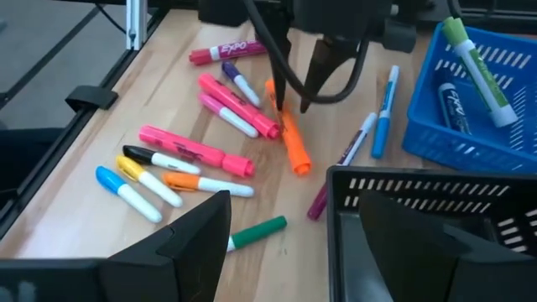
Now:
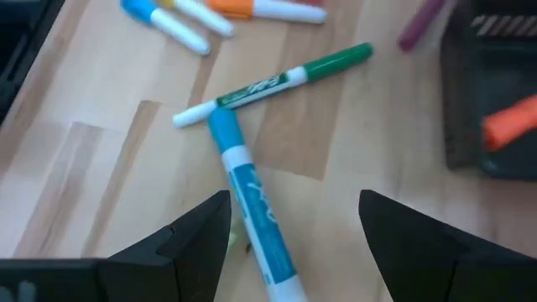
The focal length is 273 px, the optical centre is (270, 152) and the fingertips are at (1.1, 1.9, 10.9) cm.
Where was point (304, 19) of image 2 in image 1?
[238, 194]
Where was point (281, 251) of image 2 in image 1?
out of view
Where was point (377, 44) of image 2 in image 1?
[290, 216]
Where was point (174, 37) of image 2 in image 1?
[134, 207]
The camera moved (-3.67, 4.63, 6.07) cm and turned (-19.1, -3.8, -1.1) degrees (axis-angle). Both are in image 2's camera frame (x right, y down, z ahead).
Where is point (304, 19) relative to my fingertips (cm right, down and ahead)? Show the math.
Same point in image 1: (238, 194)
Lens distortion: small
Corrected for the turn = (238, 194) rotated by (19.1, 3.8, 1.1) degrees = (256, 102)
Parallax in y = 102 − 19 = 83 px
Pixels from centre = 102 − 152 = -50 px
Depth = (focal length × move down − pixels from centre × move ahead) / parallax = (273 × 4.63 − (-50) × 6.07) / 83 = (1263.99 − (-303.5)) / 83 = 1567.49 / 83 = 18.9 cm
Right of the camera = (x − centre x) × depth / focal length = (304 − 270) × 18.9 / 273 = 2.4 cm
Down from the camera = (y − centre y) × depth / focal length = (19 − 152) × 18.9 / 273 = -9.2 cm
From the fingertips = (right, down, depth) − fingertips = (2.4, -9.2, 18.9) − (1.1, 1.9, 10.9) = (1.3, -11.1, 8.0) cm
If I closed now, would that point be between the fingertips? no
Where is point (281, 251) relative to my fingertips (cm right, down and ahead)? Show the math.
Same point in image 1: out of view, so can't triangulate
Depth ≈ 14.2 cm
Right of the camera = (x − centre x) × depth / focal length = (281 − 270) × 14.2 / 273 = 0.6 cm
Down from the camera = (y − centre y) × depth / focal length = (251 − 152) × 14.2 / 273 = 5.1 cm
From the fingertips = (right, down, depth) − fingertips = (0.6, 5.1, 14.2) − (1.1, 1.9, 10.9) = (-0.5, 3.2, 3.3) cm
If I closed now, would that point be between the fingertips? no
